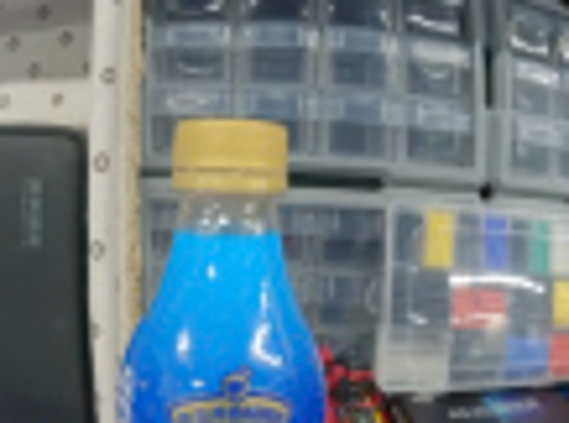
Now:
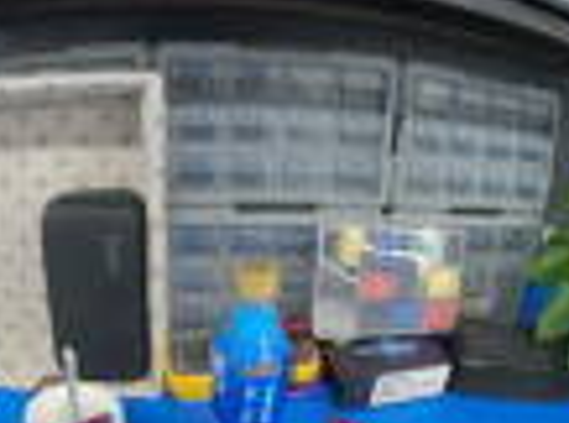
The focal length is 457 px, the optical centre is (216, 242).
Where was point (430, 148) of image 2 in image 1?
[536, 102]
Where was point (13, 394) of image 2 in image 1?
out of view
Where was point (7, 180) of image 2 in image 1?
out of view
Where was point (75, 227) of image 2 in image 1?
out of view
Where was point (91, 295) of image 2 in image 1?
[1, 284]
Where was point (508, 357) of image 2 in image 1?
out of view
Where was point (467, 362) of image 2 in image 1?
out of view
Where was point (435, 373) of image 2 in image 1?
out of view
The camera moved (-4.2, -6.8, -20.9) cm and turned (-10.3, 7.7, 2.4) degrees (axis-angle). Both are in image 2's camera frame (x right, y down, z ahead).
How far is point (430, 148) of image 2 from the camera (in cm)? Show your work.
Match in image 1: (536, 102)
Lens distortion: too large to triangulate
Depth ≈ 51.7 cm
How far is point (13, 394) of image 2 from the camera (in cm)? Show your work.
Match in image 1: out of view, so can't triangulate
Depth ≈ 48.8 cm
